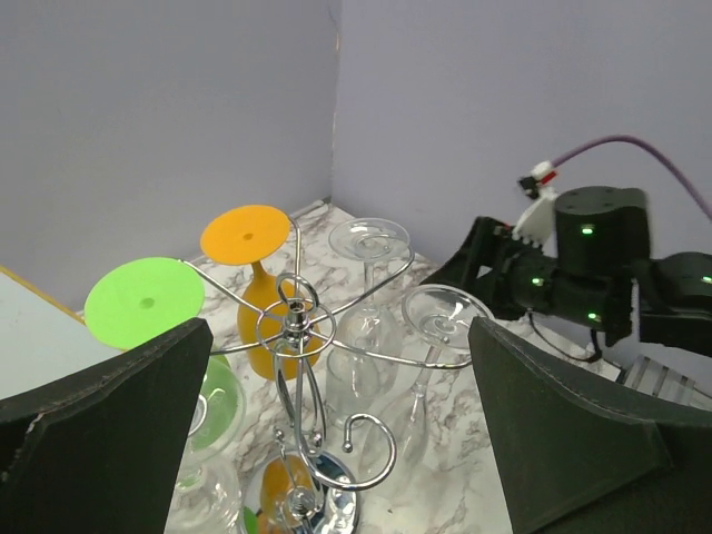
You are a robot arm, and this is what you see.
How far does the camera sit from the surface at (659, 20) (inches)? 21.0in
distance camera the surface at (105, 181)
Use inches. 26.2in
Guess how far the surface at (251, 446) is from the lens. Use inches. 22.6in
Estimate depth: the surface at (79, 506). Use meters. 0.080m
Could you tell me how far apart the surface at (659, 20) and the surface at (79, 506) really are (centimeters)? 71.3cm
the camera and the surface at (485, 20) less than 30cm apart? Nope
